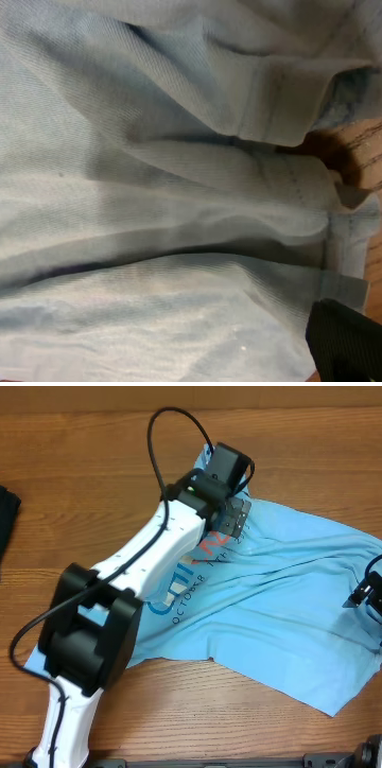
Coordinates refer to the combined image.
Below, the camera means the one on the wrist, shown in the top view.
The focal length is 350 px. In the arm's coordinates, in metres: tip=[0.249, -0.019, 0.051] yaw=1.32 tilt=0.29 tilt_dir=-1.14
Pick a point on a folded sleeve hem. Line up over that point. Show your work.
Folded sleeve hem: pixel (289, 106)
Spot straight below the gripper: (177, 205)
Error right in the image ≈ 0.031 m
Error up in the image ≈ 0.045 m
Image right, in the arm's axes = (cos(yaw), sin(yaw)) = (cos(1.32), sin(1.32)) = (0.248, 0.969)
Image up, in the arm's axes = (-sin(yaw), cos(yaw)) = (-0.969, 0.248)
Move = error right × image right + error up × image up = 0.031 × (0.248, 0.969) + 0.045 × (-0.969, 0.248) = (-0.036, 0.041) m
Goal = tip + move = (0.249, -0.019) + (-0.036, 0.041) = (0.213, 0.022) m
Length of the move = √((-0.036)² + 0.041²) = 0.055 m
Already lined up (within 0.02 m)? 0.055 ≥ 0.02, so no
